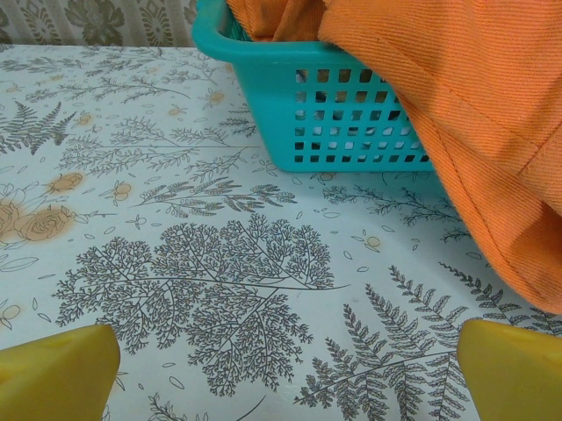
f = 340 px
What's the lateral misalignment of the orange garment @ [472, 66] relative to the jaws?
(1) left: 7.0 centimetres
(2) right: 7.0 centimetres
2
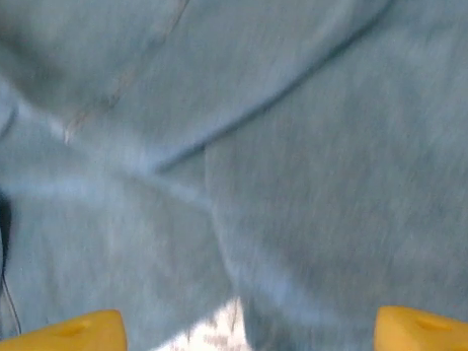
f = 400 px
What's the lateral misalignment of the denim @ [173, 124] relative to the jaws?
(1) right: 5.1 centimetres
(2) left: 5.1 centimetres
2
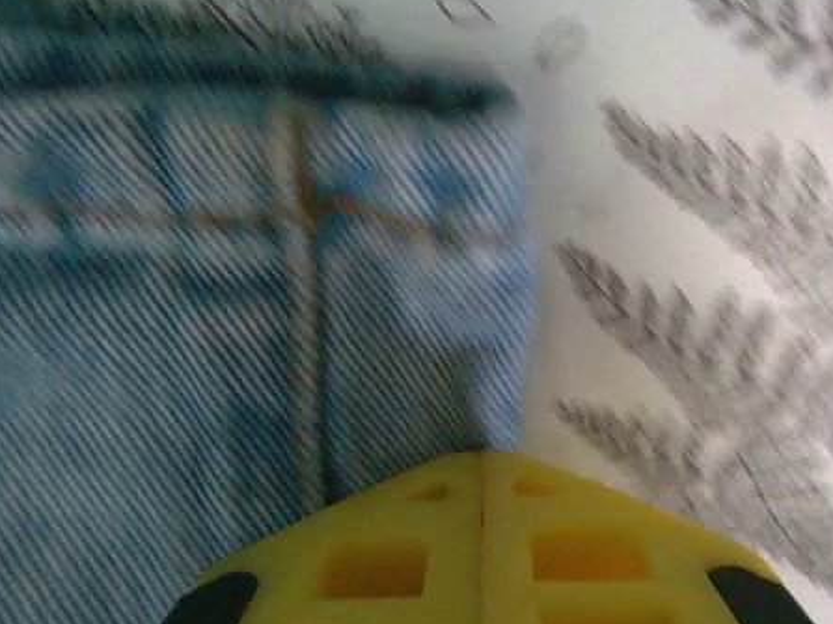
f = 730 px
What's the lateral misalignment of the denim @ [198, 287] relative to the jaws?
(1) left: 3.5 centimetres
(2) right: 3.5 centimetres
1
